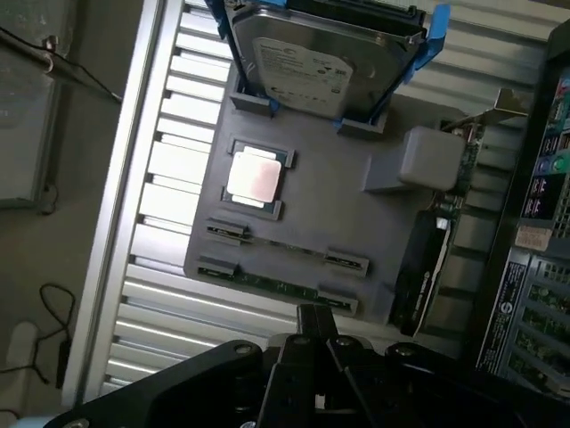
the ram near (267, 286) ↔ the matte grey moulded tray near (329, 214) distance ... 9 cm
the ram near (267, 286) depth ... 32 cm
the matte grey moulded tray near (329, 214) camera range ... 32 cm
